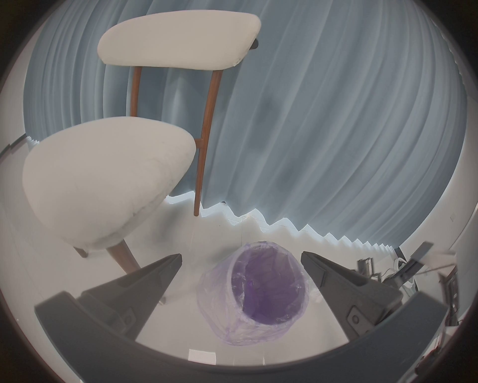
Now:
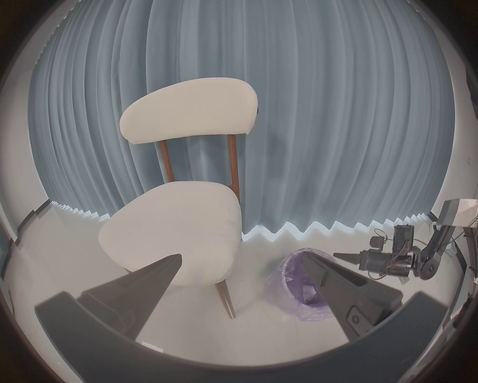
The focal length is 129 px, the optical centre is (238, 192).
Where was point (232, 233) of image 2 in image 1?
[152, 175]
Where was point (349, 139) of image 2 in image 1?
[351, 139]
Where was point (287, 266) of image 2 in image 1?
[240, 259]
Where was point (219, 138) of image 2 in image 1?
[203, 81]
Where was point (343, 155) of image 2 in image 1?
[338, 153]
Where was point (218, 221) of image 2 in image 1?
[143, 156]
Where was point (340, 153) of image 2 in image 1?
[336, 149]
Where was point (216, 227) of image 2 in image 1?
[134, 162]
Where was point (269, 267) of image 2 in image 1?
[221, 253]
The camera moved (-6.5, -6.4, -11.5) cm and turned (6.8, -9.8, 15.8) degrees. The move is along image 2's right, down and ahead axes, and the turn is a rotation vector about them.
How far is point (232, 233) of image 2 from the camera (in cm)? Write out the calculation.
In image 1: (152, 175)
Lens distortion: too large to triangulate
Depth ≈ 26.8 cm
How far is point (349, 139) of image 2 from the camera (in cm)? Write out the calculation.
In image 1: (351, 139)
Lens distortion: too large to triangulate
Depth ≈ 51.6 cm
